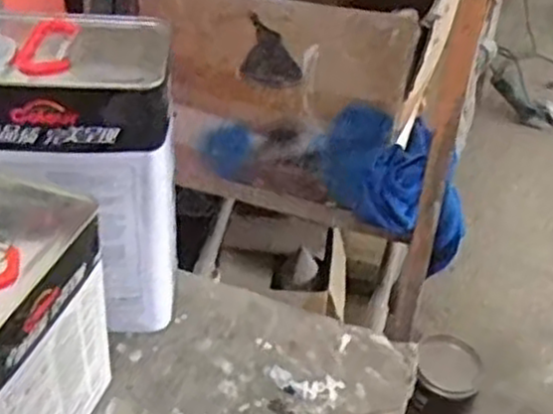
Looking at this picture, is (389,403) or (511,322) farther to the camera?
(511,322)

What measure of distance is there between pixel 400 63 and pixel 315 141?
14.7cm

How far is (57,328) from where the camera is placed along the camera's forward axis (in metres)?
0.533

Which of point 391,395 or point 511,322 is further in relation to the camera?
point 511,322

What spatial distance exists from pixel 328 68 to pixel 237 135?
0.164 metres

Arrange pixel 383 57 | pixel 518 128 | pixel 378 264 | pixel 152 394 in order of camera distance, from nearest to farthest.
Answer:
pixel 152 394 → pixel 383 57 → pixel 378 264 → pixel 518 128

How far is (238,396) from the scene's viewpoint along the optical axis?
2.172 feet

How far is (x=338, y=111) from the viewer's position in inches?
37.41

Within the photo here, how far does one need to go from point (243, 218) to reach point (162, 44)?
0.738 meters

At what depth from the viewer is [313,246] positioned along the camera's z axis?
1361 millimetres

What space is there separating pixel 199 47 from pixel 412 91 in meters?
0.266

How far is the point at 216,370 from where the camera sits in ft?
2.228

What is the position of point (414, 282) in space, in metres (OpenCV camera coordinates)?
(0.186, 0.102, 1.042)

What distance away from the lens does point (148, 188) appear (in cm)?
60.3

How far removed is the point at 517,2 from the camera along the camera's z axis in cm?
274.2

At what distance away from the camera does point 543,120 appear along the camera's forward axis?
2.406 metres

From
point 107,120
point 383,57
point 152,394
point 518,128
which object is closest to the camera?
point 107,120

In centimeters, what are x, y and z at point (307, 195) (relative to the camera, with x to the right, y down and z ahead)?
(4.2, -1.6, 103.9)

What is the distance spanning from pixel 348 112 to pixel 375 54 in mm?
89

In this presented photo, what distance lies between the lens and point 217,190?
3.550 feet

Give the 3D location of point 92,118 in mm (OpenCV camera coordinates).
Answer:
(-132, -64, 556)

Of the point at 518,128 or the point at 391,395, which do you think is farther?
the point at 518,128

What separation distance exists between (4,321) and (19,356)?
2.7cm
